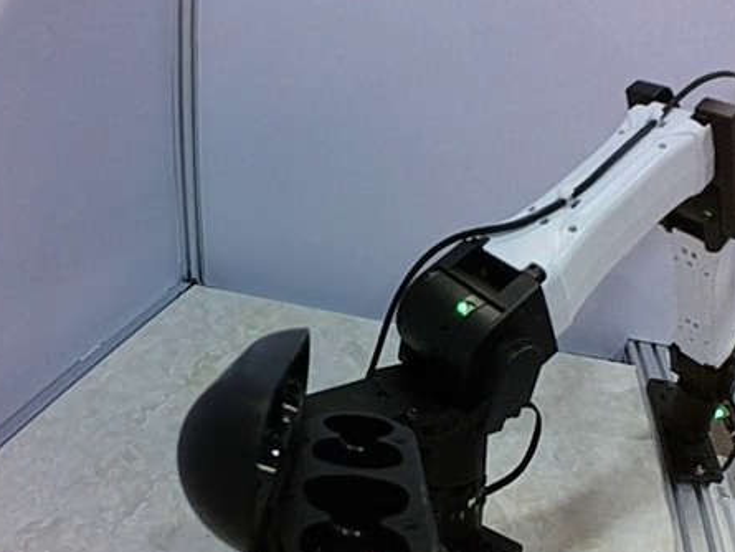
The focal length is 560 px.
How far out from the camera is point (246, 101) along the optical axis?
0.823 m

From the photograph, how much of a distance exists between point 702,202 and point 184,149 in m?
0.752

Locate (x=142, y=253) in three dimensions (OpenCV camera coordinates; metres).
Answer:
(-0.344, -0.035, 0.815)

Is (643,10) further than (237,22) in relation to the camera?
No

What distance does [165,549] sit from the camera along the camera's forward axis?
0.430m

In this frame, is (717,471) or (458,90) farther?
(458,90)

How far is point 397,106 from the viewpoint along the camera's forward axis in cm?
76.8

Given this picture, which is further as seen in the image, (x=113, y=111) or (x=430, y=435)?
(x=113, y=111)

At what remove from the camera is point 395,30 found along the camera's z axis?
2.385 feet

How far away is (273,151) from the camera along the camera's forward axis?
843 millimetres

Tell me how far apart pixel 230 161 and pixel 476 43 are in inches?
16.57

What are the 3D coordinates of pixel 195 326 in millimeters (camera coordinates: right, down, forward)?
(-247, 73, 781)

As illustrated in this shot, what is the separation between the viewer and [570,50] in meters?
0.677

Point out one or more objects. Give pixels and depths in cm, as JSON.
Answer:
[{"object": "black charging case", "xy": [347, 526], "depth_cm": 7.4}]

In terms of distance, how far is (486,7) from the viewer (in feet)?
2.242

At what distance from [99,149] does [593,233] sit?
2.042 feet

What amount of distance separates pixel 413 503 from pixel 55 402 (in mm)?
646

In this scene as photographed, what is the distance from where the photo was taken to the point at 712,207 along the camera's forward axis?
0.369 m
